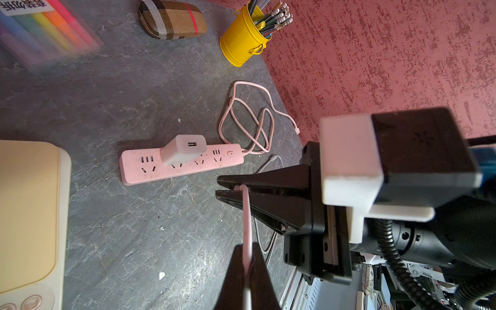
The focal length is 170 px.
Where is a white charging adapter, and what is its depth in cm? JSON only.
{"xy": [186, 146], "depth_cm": 23.8}
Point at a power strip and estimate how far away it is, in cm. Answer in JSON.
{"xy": [143, 168], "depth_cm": 24.7}
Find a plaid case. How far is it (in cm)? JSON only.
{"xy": [171, 20], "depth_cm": 34.7}
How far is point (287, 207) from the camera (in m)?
0.133
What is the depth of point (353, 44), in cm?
56.6
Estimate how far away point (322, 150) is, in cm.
7.5
